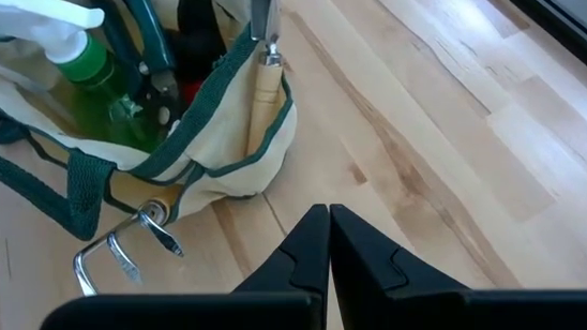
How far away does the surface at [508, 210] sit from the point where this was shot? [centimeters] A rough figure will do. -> Around 29 cm
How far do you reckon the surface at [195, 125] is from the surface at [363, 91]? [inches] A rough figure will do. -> Around 8 in
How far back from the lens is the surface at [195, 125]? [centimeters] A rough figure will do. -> Around 19 cm
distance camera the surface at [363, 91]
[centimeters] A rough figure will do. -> Around 35 cm
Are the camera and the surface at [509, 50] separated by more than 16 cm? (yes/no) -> Yes
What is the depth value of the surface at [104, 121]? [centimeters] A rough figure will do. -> Around 24 cm
